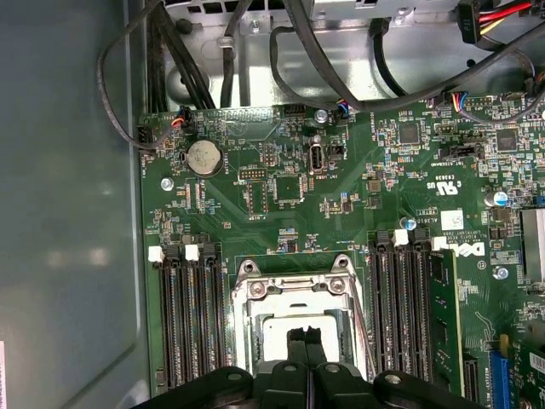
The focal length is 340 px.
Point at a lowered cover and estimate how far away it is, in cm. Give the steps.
Pixel: (293, 285)
Edges: (231, 322), (363, 315)
Size in the image = √((363 - 231)² + (322 - 315)²) = 132 px
True size ≈ 7.7 cm
Depth = focal length · true size / size in the image = 340 · 7.7 / 132 = 19.8 cm
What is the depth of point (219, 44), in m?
0.215
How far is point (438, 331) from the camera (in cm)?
18.4
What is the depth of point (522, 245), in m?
0.197
